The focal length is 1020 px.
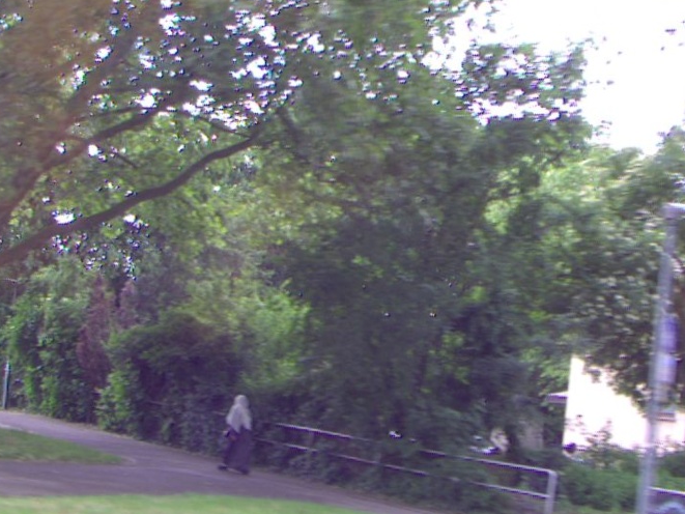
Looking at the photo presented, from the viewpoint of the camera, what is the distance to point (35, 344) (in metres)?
31.9

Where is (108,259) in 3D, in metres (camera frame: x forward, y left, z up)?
(34.46, 7.81, -0.13)

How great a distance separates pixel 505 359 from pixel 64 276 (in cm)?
1661

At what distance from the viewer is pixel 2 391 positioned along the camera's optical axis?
3363cm

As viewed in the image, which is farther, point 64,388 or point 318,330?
point 64,388

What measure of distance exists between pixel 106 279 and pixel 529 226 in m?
18.0

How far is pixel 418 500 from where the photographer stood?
18872 mm

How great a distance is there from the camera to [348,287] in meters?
22.2

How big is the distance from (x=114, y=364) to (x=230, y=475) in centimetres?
1133

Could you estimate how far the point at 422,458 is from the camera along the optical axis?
1988 cm

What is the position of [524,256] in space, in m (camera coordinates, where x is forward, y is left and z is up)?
(21.06, -3.71, -0.02)

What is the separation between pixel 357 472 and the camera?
810 inches

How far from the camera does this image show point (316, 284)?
19.5 metres

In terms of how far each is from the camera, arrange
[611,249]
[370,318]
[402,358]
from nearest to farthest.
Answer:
1. [402,358]
2. [370,318]
3. [611,249]

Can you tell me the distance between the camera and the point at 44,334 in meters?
30.8

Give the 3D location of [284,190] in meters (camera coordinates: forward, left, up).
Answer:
(23.67, 1.30, 1.41)

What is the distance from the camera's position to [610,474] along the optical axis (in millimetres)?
19409

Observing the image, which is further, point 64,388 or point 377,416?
point 64,388

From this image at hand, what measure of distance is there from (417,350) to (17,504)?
10214 millimetres

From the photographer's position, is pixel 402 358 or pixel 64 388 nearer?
pixel 402 358

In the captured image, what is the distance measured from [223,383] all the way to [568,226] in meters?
9.27

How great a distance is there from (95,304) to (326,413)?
29.7 ft

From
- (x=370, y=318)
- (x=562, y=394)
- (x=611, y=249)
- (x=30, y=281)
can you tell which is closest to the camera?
(x=370, y=318)
